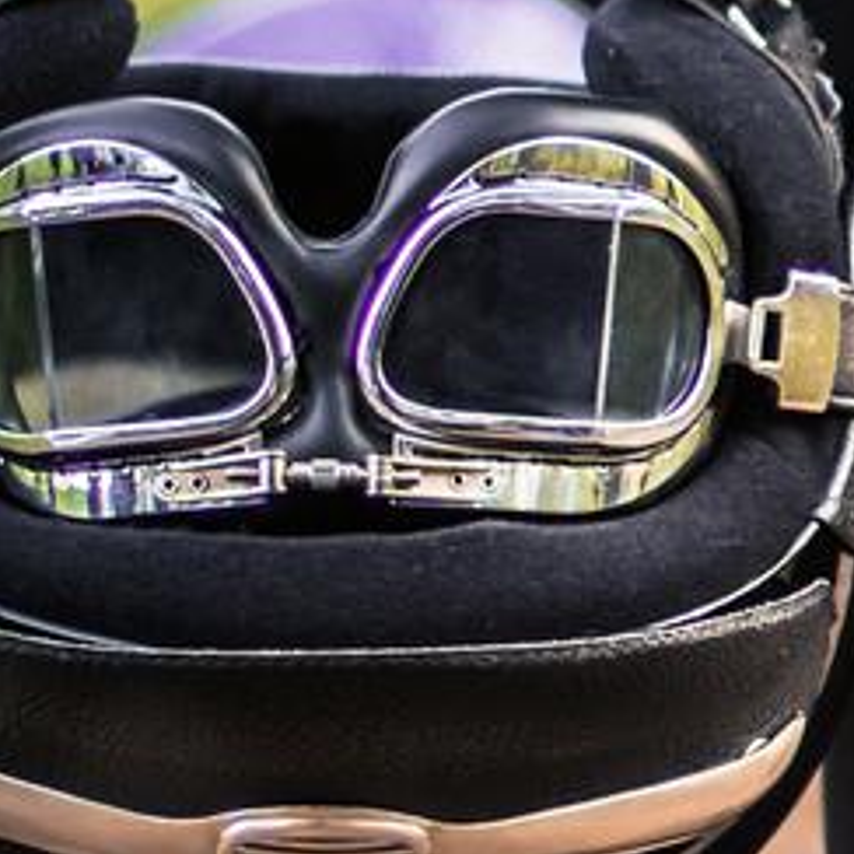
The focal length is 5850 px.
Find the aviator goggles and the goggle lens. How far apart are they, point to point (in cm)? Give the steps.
Aviator goggles: at (379, 320), depth ~ 123.8 cm
Goggle lens: at (551, 323), depth ~ 124.2 cm
Difference across the image ~ 3.6 cm
Depth difference = 124.2 - 123.8 = 0.4 cm
Straight-line distance = sqrt(difference across the image**2 + depth difference**2) = sqrt(3.6**2 + 0.4**2) = 3.6 cm
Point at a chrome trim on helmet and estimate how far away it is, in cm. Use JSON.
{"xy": [316, 824], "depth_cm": 122.5}
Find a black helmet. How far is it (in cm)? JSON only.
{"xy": [334, 467], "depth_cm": 123.2}
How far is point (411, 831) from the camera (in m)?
1.229
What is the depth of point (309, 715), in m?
1.217
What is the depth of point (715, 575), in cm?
124.2
